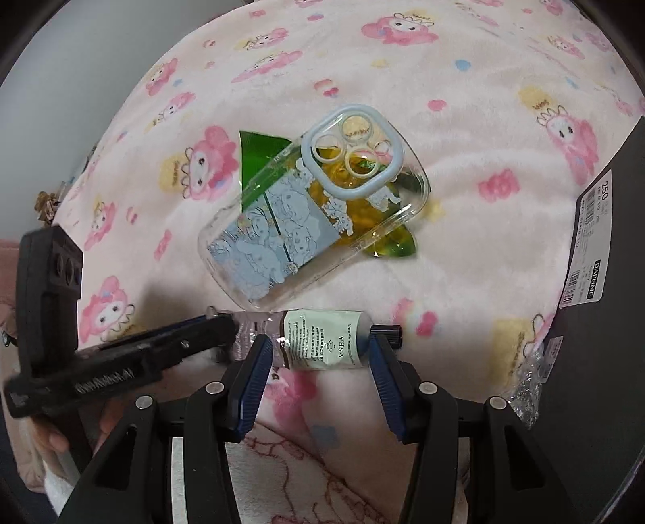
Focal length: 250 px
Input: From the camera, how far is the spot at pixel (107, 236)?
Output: About 24.3 cm from the camera.
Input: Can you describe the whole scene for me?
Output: Black gripper jaws with dark blue tips reach over a pale pink cloth printed with pink cartoon characters. On the cloth lie a clear case with a light blue looped handle and a tube with a pale green label and a black cap. A hand is partly visible at the lower left, and a dark surface with white barcode labels is on the right.
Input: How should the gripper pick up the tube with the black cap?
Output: Grip it gently across the middle of its body so that it isn't squeezed too hard.
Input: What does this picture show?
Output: It shows a black gripper above a pink cartoon-print cloth holding a clear case with a blue handle and a black-capped tube.
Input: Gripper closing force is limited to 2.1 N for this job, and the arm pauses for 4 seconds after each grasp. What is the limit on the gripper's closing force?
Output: The closing force is limited to 2.1 N.
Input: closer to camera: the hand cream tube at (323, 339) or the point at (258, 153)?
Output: The hand cream tube sits closer.
